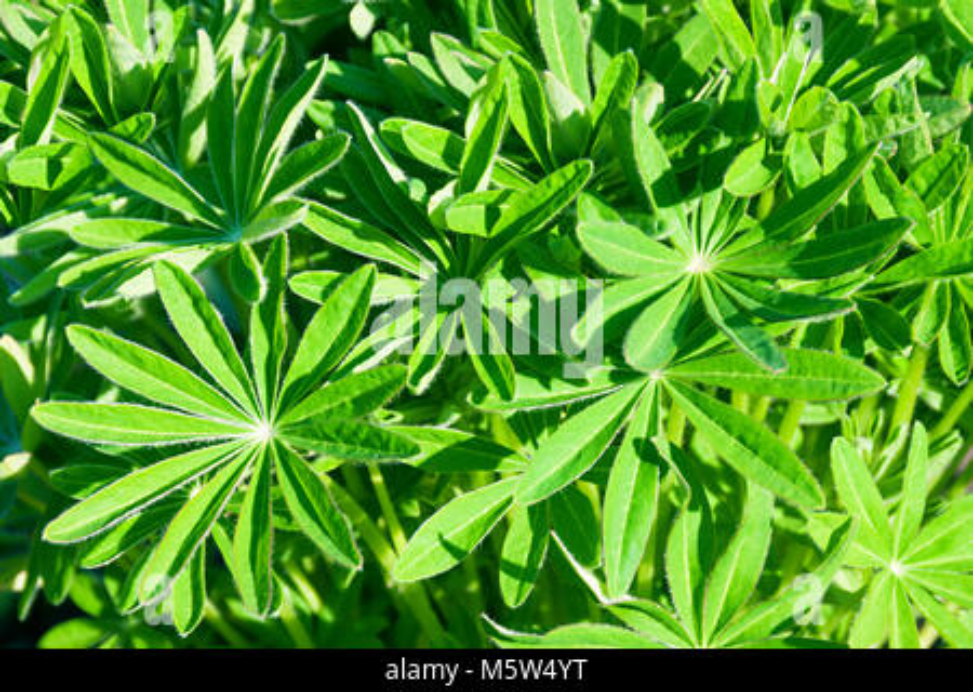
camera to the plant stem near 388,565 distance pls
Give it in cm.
39.8 centimetres
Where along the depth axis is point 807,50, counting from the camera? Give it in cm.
37.1 centimetres
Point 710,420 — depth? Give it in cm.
34.6 centimetres
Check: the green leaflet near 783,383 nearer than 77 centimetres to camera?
yes
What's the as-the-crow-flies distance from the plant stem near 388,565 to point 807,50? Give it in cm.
17.1 centimetres
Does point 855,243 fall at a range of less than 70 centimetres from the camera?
yes
